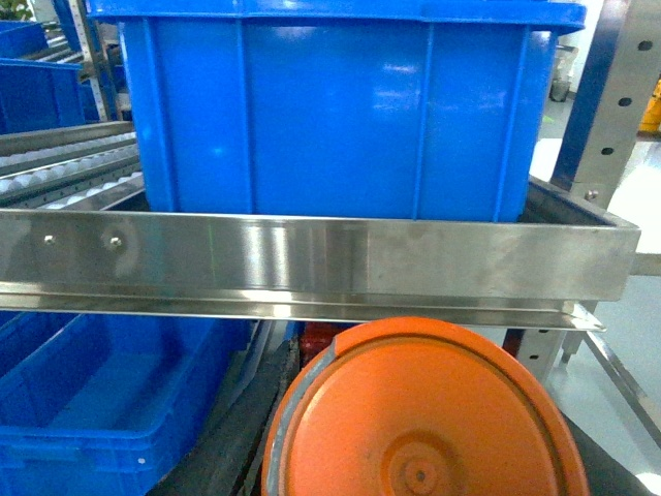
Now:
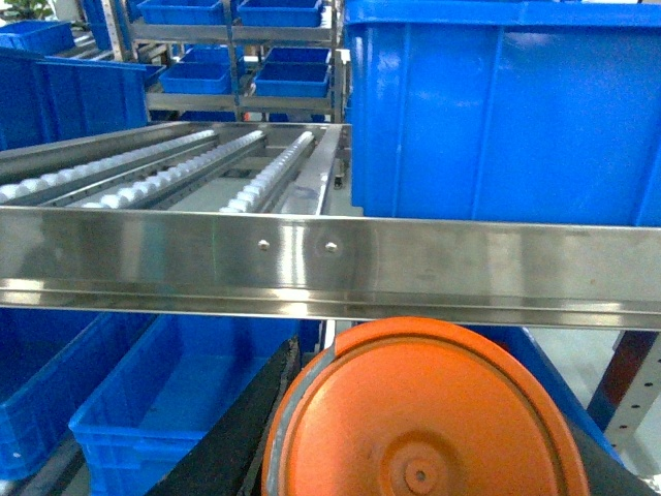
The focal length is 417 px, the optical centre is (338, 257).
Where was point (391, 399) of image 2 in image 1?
moved
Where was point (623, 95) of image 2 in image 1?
[374, 88]
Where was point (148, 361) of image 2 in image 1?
[61, 359]
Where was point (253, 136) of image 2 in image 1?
hidden
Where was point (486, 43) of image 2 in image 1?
[232, 37]
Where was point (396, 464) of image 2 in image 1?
moved
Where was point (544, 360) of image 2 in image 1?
hidden
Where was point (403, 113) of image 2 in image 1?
[161, 107]
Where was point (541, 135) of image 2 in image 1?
[303, 129]
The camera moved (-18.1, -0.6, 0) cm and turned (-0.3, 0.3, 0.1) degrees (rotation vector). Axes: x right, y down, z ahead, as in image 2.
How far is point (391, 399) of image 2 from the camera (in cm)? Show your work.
In image 1: it moved, so can't triangulate
Depth ≈ 6.3 cm
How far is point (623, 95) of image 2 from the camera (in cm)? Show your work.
In image 1: (374, 88)
Lens distortion: small
With the camera's turn undone = (374, 88) rotated by (0.3, -0.3, -0.1) degrees = (372, 85)
Disparity in x = 372 − 623 = -251 px
Pixels from centre = 372 − 338 = 34 px
Depth = (focal length × move right − pixels from centre × move ahead) ÷ disparity = (417 × (-18.1) − 34 × 0) ÷ (-251) = (-7547.7 − 0) ÷ (-251) = -7547.7 ÷ (-251) = 30.1 cm
